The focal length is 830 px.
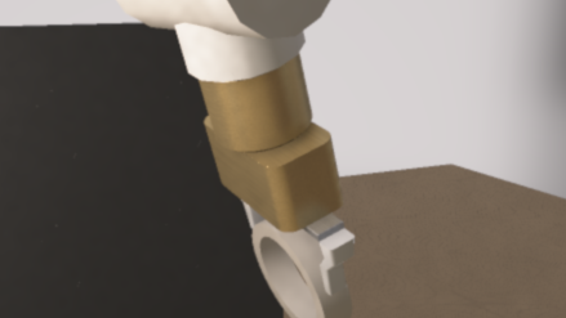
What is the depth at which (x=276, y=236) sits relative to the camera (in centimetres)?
60.8

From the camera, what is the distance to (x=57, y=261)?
2.405ft

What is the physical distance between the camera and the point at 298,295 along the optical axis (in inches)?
26.29

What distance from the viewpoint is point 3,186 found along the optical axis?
2.271 feet

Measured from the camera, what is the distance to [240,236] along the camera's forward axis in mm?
831

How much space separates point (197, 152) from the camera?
786 millimetres

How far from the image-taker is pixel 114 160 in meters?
0.742
